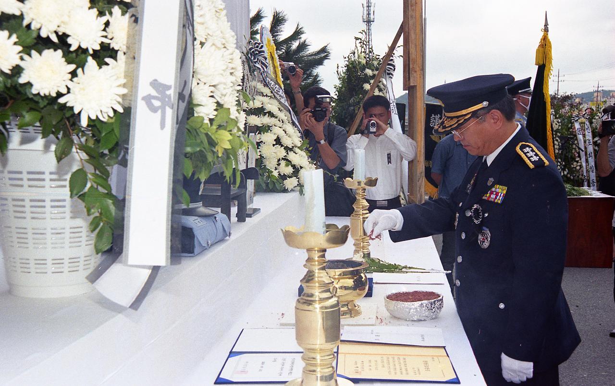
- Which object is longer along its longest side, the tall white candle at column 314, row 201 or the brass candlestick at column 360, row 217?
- the brass candlestick
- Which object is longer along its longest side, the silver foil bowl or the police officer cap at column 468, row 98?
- the police officer cap
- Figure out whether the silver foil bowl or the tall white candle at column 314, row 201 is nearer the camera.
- the tall white candle
